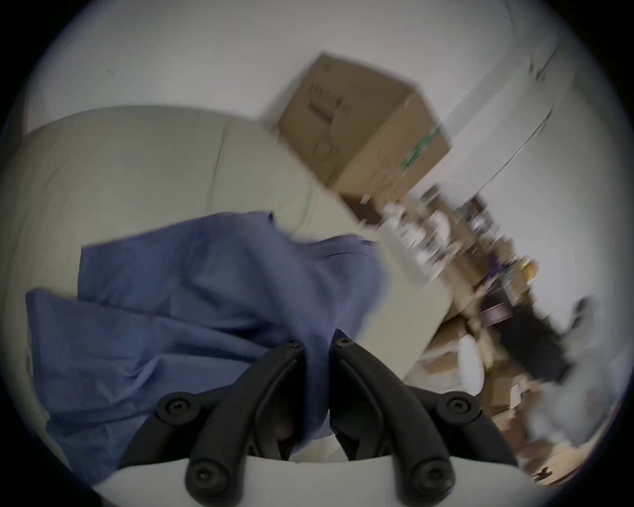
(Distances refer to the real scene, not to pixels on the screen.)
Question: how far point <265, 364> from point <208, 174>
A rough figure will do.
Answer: 0.5 m

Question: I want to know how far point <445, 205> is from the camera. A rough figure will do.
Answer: 1.3 m

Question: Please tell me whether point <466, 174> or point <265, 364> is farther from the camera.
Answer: point <466, 174>

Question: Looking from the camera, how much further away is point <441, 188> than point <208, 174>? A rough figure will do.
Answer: 1.8 m

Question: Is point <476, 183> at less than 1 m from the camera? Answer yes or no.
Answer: no

